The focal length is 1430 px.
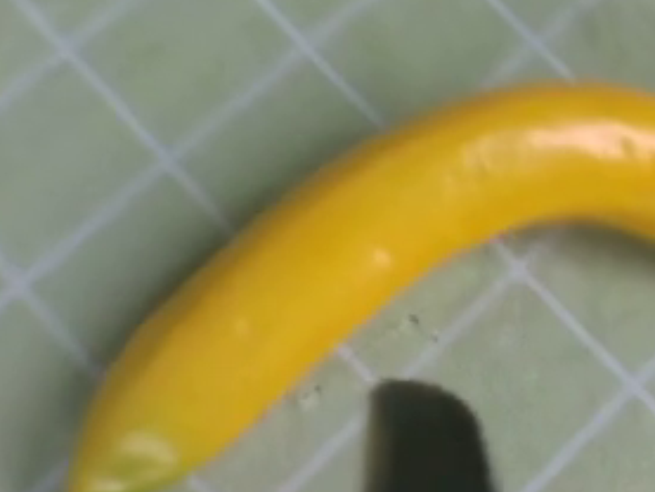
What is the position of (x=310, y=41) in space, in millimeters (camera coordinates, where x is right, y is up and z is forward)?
(-4, 54, 380)

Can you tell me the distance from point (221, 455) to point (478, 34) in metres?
0.134

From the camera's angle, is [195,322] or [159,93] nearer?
[195,322]

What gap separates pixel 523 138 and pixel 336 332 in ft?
0.204

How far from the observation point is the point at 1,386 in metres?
0.339

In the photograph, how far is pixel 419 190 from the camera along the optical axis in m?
0.328

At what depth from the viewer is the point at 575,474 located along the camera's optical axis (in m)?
0.359

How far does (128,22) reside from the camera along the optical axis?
0.373 meters

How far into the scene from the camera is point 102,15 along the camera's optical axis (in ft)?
1.221

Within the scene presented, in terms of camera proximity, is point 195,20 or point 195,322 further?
point 195,20

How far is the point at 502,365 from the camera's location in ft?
1.193

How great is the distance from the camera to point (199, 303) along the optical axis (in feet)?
1.051

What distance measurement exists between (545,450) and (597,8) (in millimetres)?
123

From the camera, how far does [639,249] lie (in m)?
0.378

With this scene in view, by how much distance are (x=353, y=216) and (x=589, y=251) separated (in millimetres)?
81

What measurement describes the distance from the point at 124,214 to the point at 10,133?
36 millimetres

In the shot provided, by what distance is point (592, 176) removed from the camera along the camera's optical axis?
0.342 meters

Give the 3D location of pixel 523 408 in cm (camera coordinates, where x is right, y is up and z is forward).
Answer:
(4.8, -4.0, 36.1)

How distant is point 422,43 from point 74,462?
147 mm

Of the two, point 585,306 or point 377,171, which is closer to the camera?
point 377,171

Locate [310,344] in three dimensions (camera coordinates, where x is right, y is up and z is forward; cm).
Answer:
(-0.4, -2.2, 32.4)
